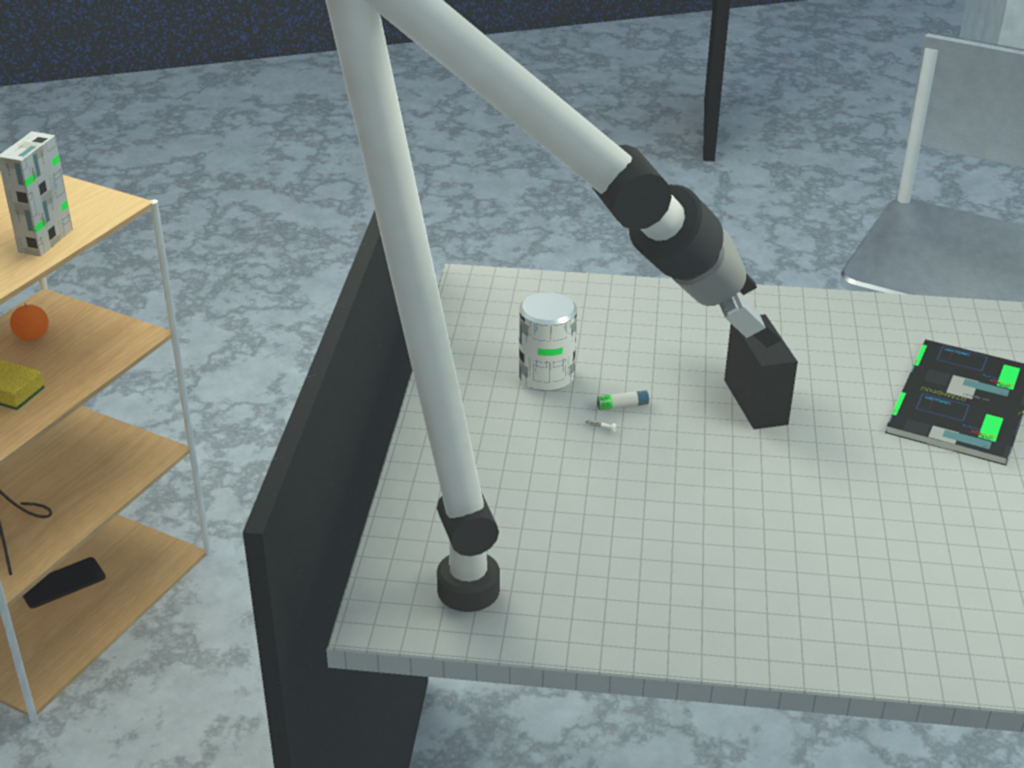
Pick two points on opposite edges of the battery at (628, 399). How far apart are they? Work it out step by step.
Physical span ≈ 6.7 cm
Opposite edges: (597, 403), (648, 397)
Apparent span = √((648 − 597)² + (403 − 397)²) = 51 px
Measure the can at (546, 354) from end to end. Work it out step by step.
Physical span ≈ 12.6 cm
Opposite edges: (546, 390), (548, 292)
Apparent span = √((548 − 546)² + (390 − 292)²) = 98 px
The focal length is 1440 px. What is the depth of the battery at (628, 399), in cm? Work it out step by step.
Distance from the camera = focal length × physical span ÷ apparent span = 1440 × 6.7 ÷ 51 = 189.2 cm
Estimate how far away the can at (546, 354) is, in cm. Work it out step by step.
Distance from the camera = focal length × physical span ÷ apparent span = 1440 × 12.6 ÷ 98 = 185.1 cm
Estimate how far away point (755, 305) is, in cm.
204.1
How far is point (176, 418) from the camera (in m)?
3.324
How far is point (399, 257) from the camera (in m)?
1.276
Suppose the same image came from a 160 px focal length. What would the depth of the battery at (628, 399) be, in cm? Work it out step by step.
Distance from the camera = focal length × physical span ÷ apparent span = 160 × 6.7 ÷ 51 = 21.0 cm
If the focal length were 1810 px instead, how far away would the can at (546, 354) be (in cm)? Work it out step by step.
Distance from the camera = focal length × physical span ÷ apparent span = 1810 × 12.6 ÷ 98 = 232.7 cm
